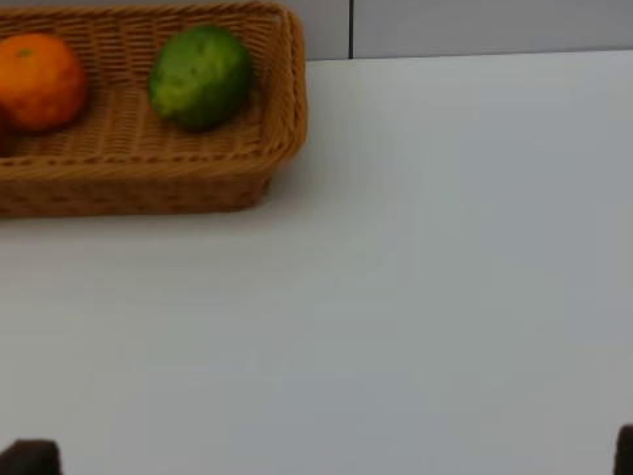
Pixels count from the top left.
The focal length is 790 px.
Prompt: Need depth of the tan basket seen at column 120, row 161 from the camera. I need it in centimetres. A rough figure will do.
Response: 49 centimetres

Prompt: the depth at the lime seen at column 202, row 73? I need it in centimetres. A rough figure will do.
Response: 56 centimetres

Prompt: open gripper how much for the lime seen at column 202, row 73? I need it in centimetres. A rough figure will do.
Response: 7 centimetres

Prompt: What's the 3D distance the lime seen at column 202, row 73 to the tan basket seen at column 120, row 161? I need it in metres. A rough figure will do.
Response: 0.11 metres

